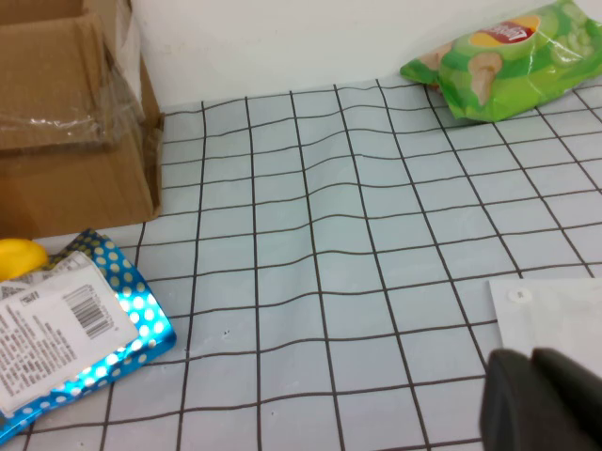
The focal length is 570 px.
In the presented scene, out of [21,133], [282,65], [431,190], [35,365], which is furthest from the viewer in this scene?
[282,65]

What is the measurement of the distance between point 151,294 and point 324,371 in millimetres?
126

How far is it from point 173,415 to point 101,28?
0.838 feet

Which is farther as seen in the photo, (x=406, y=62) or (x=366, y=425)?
(x=406, y=62)

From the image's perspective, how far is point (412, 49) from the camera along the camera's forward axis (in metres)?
0.639

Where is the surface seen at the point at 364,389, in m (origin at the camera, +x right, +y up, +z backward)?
(0.042, -0.100, -0.377)

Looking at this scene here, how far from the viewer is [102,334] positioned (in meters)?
0.360

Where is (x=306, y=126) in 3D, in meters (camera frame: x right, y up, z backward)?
(0.006, 0.117, -0.599)

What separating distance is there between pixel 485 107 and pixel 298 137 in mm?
190

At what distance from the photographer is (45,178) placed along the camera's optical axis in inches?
17.73

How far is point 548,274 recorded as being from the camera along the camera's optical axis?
1.445ft

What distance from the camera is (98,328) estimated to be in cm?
36.1

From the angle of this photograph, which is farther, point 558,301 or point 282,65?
point 282,65

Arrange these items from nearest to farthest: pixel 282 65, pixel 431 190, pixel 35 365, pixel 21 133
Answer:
1. pixel 35 365
2. pixel 21 133
3. pixel 431 190
4. pixel 282 65

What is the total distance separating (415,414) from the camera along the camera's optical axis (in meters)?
0.364

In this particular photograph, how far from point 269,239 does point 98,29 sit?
20.3 cm

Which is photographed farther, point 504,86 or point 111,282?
point 504,86

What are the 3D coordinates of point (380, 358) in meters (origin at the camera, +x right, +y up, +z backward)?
(0.055, -0.083, -0.394)

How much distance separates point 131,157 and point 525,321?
0.320m

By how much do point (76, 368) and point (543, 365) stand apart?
31.4cm

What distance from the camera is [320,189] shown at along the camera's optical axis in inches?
20.71

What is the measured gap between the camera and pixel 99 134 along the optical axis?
419 mm

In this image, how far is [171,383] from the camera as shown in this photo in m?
0.385
